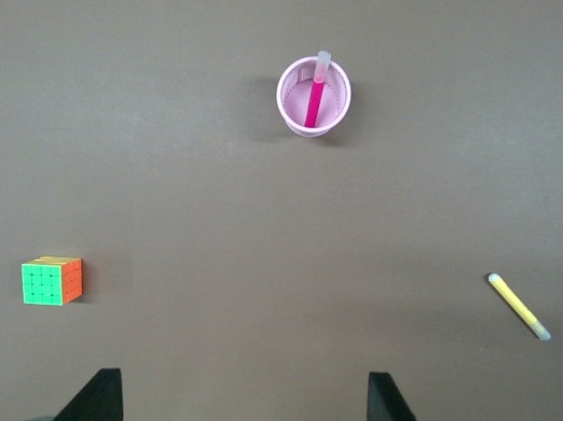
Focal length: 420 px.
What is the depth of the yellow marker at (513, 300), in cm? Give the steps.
True size: about 13.6 cm
Edge pixels: (490, 274), (548, 340)
Size in the image = sqrt((548 - 490)^2 + (340 - 274)^2) = 88 px
Distance from the camera = focal length * true size / size in the image = 420 * 13.6 / 88 = 64.9 cm
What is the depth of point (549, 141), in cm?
59.1
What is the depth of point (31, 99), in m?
0.617
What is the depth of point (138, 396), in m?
0.682
